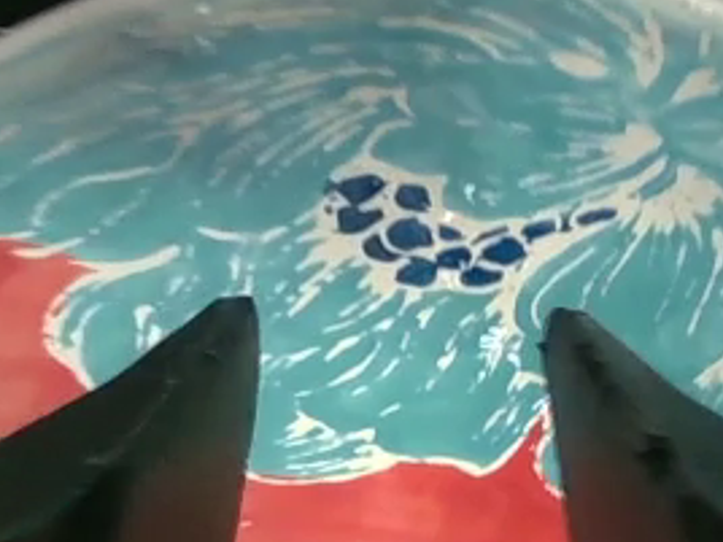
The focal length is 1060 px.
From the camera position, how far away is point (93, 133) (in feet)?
0.51

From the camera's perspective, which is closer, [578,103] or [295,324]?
[578,103]

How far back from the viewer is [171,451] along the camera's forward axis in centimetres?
9.4

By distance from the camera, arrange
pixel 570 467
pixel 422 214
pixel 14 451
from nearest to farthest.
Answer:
1. pixel 14 451
2. pixel 570 467
3. pixel 422 214

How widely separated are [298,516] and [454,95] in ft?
0.38

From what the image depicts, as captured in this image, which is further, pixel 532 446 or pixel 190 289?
pixel 532 446

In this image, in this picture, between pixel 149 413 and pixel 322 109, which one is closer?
pixel 149 413

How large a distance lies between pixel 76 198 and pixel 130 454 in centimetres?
8.8

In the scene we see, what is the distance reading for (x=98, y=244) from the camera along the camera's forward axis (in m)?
0.18

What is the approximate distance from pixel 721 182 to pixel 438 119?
0.158ft

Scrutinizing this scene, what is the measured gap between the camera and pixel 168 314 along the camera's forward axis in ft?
0.63

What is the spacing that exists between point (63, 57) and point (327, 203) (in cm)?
5.2

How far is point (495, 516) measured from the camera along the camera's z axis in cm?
23.7

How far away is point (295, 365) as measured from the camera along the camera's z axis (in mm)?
204

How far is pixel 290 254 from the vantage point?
18.4 cm

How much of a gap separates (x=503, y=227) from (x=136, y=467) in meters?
0.10

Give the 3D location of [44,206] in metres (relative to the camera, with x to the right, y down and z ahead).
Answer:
(-0.050, -0.010, 0.168)

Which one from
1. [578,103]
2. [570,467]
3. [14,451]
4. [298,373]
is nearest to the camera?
[14,451]

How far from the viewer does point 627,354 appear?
0.385 ft

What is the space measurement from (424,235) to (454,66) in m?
0.04

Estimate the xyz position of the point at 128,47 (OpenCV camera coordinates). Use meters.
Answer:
(-0.031, -0.030, 0.140)

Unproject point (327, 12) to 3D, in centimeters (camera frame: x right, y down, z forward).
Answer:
(-0.4, -3.4, 13.7)

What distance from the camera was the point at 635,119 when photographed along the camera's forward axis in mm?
157
